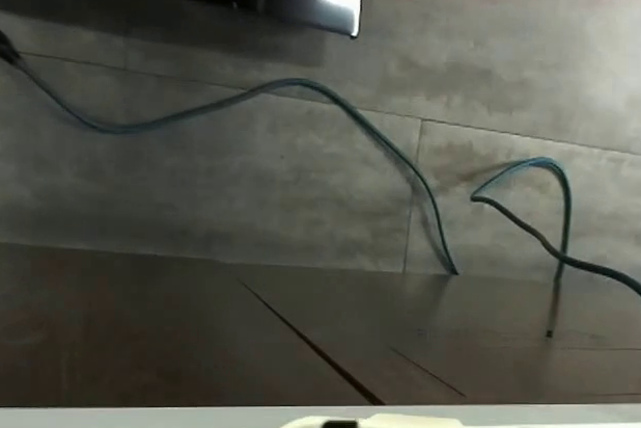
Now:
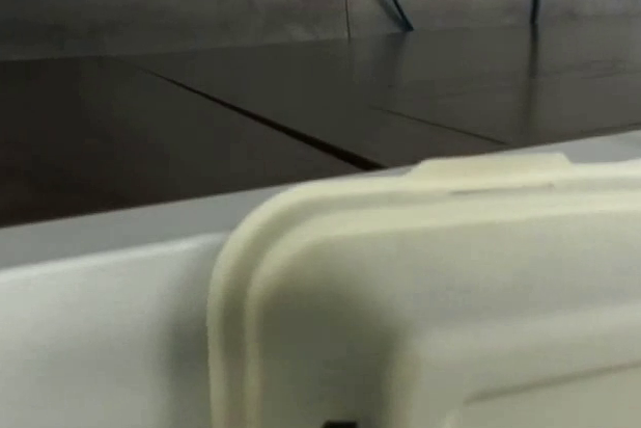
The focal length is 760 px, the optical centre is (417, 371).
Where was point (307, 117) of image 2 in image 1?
[344, 349]
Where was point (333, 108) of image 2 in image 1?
[365, 344]
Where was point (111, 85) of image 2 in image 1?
[214, 292]
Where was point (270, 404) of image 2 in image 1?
out of view
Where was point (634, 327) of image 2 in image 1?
out of view
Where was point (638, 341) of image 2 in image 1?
out of view
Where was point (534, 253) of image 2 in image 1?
out of view
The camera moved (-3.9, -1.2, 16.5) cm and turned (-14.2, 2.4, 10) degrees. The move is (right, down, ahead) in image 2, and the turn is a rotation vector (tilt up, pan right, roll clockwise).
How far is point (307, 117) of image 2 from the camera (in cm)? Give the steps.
Same point in image 1: (344, 349)
Lens distortion: small
Without the rotation = (344, 349) rotated by (14.2, -2.4, -10) degrees = (289, 172)
Disparity in y = 172 − 117 = 55 px
Pixels from centre = 172 − 371 = -199 px
Depth = (focal length × move down − pixels from centre × move ahead) ÷ disparity = (760 × (-1.2) − (-199) × 16.5) ÷ 55 = (-912 − (-3283.5)) ÷ 55 = 2371.5 ÷ 55 = 43.1 cm
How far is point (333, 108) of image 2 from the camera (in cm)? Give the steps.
Same point in image 1: (365, 344)
Lens distortion: small
Without the rotation = (365, 344) rotated by (14.2, -2.4, -10) degrees = (309, 163)
Disparity in y = 163 − 108 = 55 px
Pixels from centre = 163 − 371 = -208 px
Depth = (focal length × move down − pixels from centre × move ahead) ÷ disparity = (760 × (-1.2) − (-208) × 16.5) ÷ 55 = (-912 − (-3432)) ÷ 55 = 2520 ÷ 55 = 45.8 cm
